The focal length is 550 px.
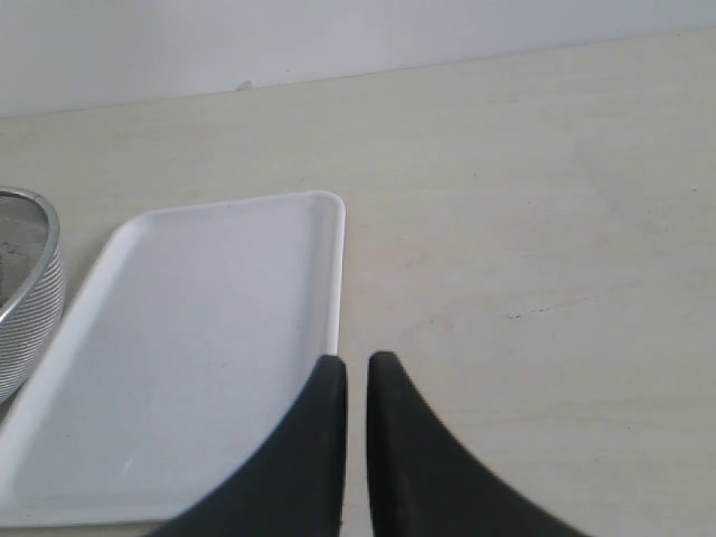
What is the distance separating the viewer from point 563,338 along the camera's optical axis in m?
0.320

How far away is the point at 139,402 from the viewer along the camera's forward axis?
33.8 centimetres

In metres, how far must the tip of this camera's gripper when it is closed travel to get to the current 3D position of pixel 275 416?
0.208

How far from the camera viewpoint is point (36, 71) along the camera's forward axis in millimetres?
703

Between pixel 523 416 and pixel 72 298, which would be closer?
pixel 523 416

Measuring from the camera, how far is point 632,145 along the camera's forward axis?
458mm

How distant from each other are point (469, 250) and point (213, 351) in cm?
18.9

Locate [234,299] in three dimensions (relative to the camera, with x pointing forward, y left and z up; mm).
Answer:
(396, 88, -38)

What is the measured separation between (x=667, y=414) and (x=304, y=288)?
0.229m

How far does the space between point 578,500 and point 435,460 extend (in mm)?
212

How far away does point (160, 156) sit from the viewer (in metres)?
0.600

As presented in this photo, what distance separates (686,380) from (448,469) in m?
0.266

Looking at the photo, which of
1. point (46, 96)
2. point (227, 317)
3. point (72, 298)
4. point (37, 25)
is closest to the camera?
point (227, 317)

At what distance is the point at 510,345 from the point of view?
12.71 inches

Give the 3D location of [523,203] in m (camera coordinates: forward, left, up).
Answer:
(0.424, -0.128, 0.033)

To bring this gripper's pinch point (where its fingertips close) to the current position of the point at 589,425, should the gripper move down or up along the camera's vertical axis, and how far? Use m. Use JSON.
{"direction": "down", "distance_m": 0.057}

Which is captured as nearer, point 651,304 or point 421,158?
point 651,304

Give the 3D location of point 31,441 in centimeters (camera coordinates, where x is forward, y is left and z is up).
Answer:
(32.8, 19.1, -11.5)

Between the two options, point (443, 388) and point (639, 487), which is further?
point (443, 388)

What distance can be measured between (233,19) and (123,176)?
0.730 feet

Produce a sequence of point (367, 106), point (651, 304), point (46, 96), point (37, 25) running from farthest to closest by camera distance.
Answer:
1. point (46, 96)
2. point (37, 25)
3. point (367, 106)
4. point (651, 304)

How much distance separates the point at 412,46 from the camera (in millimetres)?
646

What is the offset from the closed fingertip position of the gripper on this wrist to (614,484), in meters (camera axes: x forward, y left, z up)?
(0.132, -0.118, -0.076)

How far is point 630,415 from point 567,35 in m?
0.484

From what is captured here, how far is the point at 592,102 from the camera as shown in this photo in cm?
52.6

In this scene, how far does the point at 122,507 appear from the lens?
286 mm

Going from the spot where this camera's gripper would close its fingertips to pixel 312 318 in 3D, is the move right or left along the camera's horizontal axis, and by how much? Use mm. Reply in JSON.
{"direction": "left", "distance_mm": 29}
